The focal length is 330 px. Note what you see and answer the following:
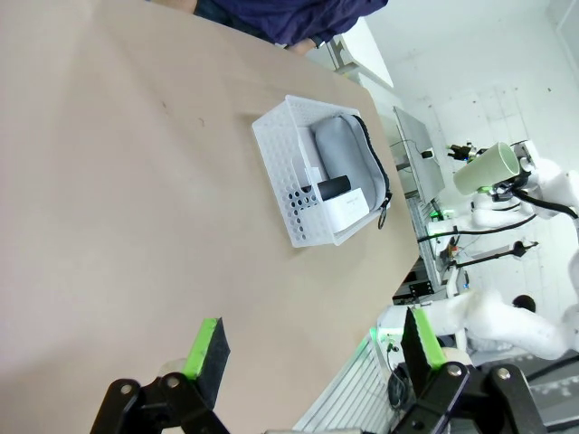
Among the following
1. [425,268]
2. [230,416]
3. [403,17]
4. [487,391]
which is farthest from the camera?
[403,17]

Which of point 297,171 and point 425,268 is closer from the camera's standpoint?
point 297,171

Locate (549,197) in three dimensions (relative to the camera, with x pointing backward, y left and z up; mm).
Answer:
(-673, -686, 64)

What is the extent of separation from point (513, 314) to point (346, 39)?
1.270 metres

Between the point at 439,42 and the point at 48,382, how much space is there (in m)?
3.061

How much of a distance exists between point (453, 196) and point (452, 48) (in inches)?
50.20

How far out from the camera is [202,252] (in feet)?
1.118

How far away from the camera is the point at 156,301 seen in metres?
0.281

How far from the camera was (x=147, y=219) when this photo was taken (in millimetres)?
297

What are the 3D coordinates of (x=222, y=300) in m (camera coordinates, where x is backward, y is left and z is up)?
(-0.347, 0.074, -0.086)

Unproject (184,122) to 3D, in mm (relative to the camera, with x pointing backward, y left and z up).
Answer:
(-361, 124, 117)

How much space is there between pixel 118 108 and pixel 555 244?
10.024ft

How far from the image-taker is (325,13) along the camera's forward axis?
54.2cm

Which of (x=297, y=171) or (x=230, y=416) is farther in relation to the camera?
(x=297, y=171)

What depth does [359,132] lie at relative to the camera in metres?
0.580

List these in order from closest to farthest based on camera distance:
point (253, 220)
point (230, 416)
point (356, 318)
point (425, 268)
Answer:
point (230, 416), point (253, 220), point (356, 318), point (425, 268)

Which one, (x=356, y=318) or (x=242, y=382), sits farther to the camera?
(x=356, y=318)

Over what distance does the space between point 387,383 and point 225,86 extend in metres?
0.978

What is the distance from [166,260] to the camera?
303 mm

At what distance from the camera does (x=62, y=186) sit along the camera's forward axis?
0.757 feet

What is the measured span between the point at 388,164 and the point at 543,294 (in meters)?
2.478

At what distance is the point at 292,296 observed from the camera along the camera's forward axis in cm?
44.9

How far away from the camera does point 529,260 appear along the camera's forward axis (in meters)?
2.295
